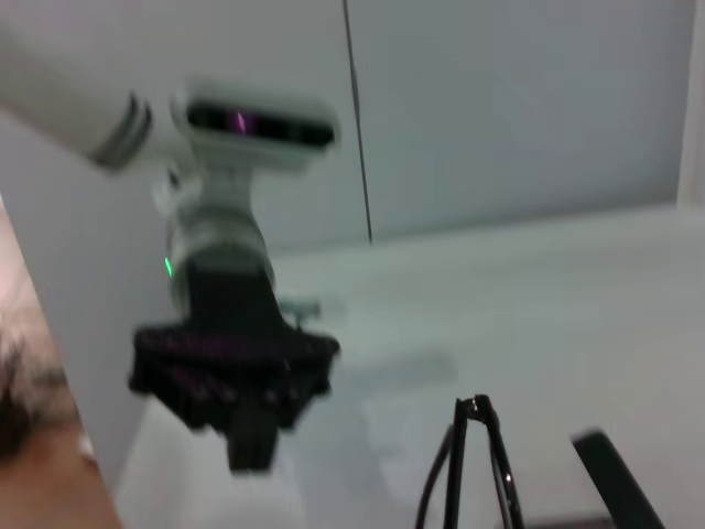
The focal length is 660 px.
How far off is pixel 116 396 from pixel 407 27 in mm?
513

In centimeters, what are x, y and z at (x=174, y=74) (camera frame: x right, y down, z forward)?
(-17.3, -18.0, 62.9)

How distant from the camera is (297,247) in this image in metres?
0.723

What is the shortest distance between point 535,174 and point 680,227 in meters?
0.195

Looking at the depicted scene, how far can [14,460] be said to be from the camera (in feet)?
4.695

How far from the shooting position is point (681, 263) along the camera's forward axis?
71.3cm

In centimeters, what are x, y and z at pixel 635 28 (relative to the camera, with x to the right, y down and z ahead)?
(27.7, -24.0, 67.8)

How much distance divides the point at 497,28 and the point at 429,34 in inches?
2.69

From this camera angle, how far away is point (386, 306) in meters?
0.674

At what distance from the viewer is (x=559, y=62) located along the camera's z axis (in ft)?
2.232

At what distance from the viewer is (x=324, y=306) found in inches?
26.96

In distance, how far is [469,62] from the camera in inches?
26.21

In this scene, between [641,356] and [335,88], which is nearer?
[641,356]

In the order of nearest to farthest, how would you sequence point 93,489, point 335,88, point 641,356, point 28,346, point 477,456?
point 477,456, point 641,356, point 335,88, point 93,489, point 28,346

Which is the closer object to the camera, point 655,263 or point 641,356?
point 641,356

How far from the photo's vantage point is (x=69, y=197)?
0.663 m

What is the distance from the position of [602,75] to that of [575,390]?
35.1 centimetres

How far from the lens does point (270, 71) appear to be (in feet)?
2.098

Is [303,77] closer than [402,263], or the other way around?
[303,77]

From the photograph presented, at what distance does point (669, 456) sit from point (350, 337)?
11.14 inches

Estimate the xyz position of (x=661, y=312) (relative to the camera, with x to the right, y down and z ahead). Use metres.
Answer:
(0.278, 0.043, 0.620)

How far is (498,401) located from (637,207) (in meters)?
0.372

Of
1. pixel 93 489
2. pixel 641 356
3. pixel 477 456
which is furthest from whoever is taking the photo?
pixel 93 489
